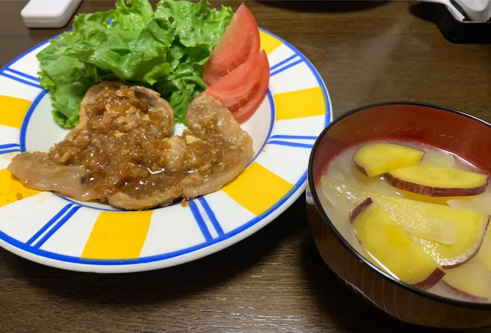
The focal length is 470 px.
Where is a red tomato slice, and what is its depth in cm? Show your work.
Position in the image: (232, 46)
Opposite edges: (208, 84), (253, 17)
Apparent size = sqrt((253 - 208)^2 + (84 - 17)^2) = 81 px
Physical size ≈ 5.5 cm
Distance = focal length * physical size / apparent size = 470 * 5.5 / 81 = 31.9 cm
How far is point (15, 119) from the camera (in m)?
0.290
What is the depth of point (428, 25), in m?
0.418
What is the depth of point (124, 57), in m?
0.300
